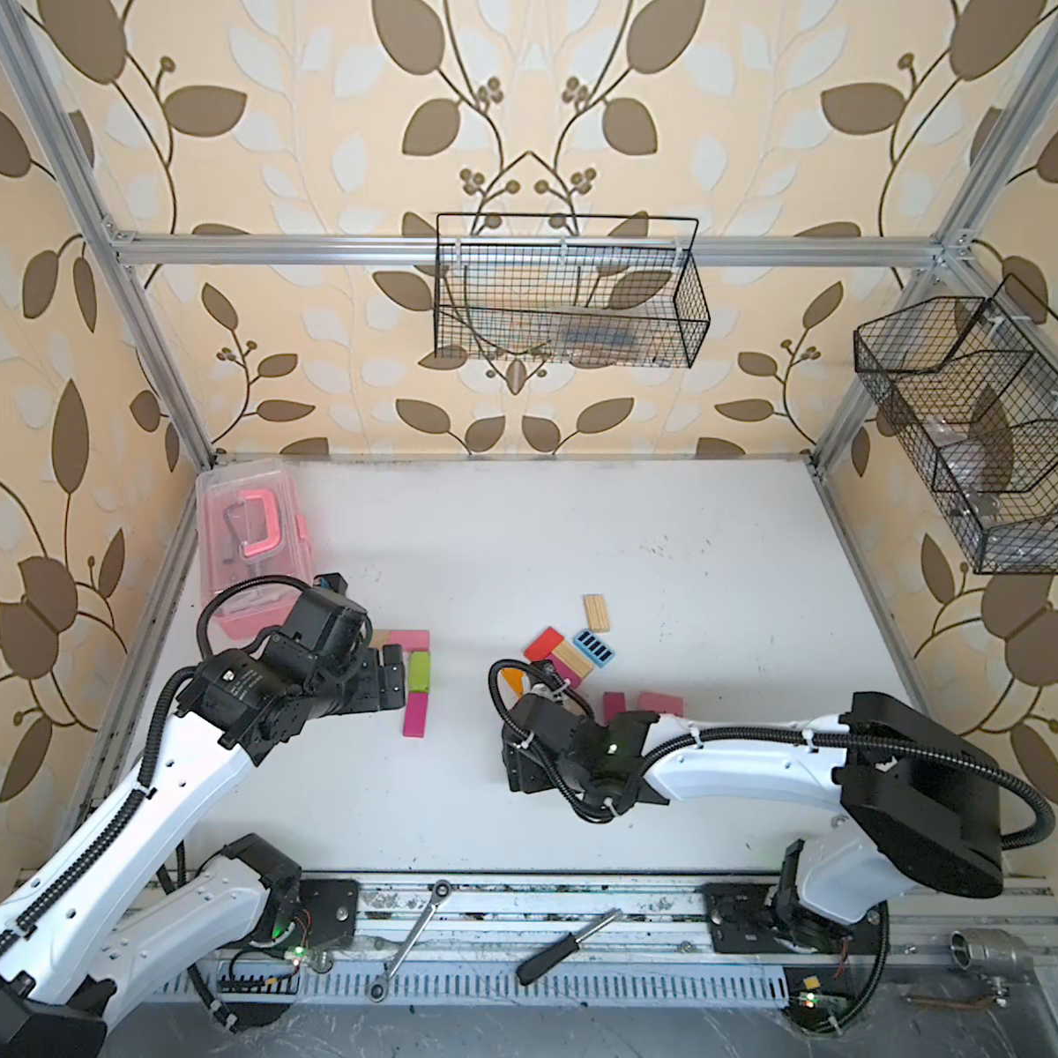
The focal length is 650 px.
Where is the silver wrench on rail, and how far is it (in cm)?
(443, 891), 77.3 cm
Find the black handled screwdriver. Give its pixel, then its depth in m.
(570, 945), 0.726 m
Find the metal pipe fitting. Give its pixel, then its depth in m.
(993, 949), 0.694 m
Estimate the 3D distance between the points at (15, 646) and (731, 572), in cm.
100.8
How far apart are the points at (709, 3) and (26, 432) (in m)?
0.943
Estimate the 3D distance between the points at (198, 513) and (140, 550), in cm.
11.8
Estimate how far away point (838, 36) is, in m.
0.753
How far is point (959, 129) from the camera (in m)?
0.825
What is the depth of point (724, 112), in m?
0.810
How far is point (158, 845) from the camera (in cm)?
44.3
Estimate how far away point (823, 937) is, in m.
0.641
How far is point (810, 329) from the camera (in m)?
1.048
